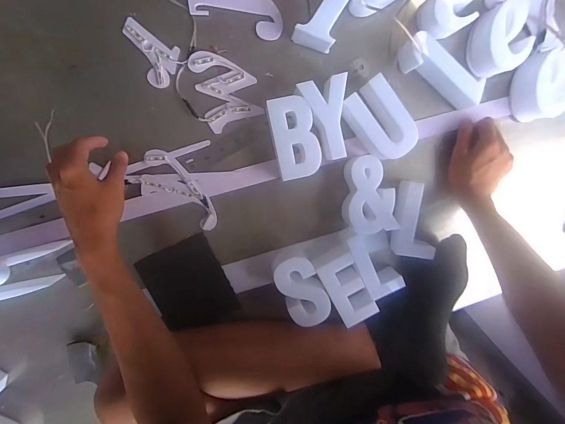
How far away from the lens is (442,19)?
0.438 metres

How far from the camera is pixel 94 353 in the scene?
0.496 metres

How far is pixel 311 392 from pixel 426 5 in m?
0.622

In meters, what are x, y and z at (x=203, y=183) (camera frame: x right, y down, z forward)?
(-0.116, -0.042, 0.476)

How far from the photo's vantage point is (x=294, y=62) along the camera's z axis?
18.55 inches

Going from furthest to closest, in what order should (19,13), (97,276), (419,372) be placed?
(419,372) → (19,13) → (97,276)

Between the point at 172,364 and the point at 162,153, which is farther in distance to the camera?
the point at 162,153

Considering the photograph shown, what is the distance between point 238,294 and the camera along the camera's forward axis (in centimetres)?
51.2

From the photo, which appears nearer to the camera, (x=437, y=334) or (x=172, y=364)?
(x=172, y=364)

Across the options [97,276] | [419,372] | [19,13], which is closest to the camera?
[97,276]

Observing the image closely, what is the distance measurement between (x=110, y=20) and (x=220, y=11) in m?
0.146

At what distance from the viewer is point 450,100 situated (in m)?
0.488

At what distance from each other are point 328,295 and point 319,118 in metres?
0.257

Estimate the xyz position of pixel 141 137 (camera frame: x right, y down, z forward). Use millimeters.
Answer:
(-202, -107, 468)

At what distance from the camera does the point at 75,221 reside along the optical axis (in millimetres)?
360

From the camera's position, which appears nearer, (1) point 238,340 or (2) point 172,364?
(2) point 172,364

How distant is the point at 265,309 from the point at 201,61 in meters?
0.376

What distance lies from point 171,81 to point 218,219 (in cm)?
20.6

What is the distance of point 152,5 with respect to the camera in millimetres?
440

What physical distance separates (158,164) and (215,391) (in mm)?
320

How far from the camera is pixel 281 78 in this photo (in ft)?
1.556

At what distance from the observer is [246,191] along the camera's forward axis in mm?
492

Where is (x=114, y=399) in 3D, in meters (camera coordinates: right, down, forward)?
(-0.217, 0.243, 0.421)
